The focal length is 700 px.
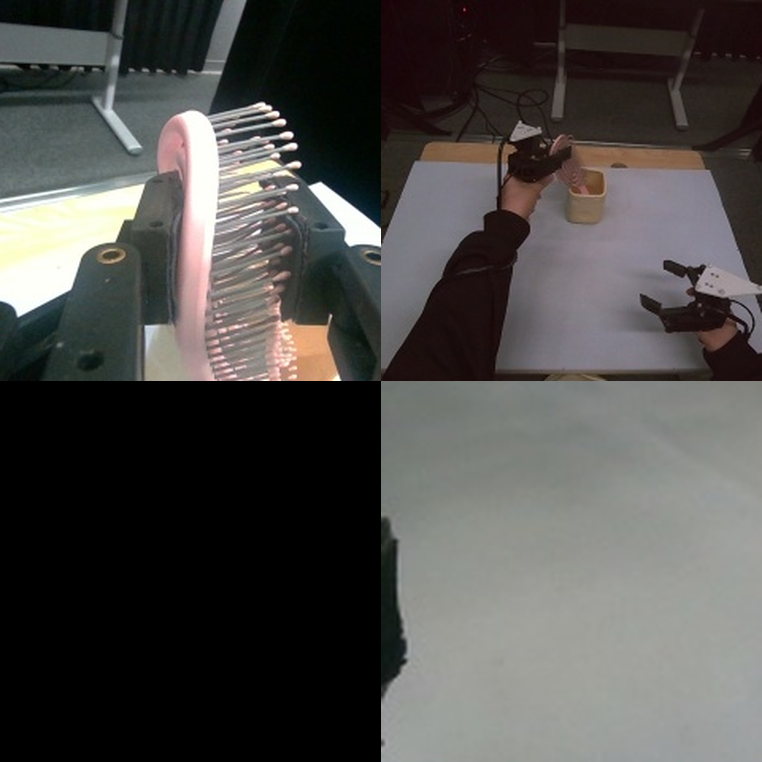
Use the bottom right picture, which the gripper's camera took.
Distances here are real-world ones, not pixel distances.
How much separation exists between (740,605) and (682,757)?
6.7 cm

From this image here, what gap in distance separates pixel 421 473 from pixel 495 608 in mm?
105

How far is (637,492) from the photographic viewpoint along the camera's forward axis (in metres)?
0.310

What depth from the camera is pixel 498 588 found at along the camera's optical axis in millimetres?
272

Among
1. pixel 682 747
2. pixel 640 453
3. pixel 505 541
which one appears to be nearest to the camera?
pixel 682 747

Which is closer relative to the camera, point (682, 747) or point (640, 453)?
point (682, 747)

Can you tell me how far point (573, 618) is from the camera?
0.841ft

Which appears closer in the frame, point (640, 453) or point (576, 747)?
point (576, 747)

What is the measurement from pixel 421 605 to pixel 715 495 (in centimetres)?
13.2

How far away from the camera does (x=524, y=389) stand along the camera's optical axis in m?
0.394

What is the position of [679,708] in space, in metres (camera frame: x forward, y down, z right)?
(0.222, 0.043, 0.034)

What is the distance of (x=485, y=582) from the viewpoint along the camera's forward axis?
276mm

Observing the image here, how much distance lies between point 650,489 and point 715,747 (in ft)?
0.445

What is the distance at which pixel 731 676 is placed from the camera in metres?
0.229

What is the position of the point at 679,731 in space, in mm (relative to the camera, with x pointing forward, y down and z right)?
(216, 48, 33)

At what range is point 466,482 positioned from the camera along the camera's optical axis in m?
0.328

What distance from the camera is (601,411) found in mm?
368

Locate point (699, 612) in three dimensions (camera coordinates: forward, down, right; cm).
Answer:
(25.3, 1.4, 4.6)

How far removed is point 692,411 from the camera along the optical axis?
0.360 metres

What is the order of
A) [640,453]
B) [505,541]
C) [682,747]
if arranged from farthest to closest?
[640,453], [505,541], [682,747]

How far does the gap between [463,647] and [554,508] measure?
3.30 inches

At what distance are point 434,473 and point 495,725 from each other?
0.152 meters
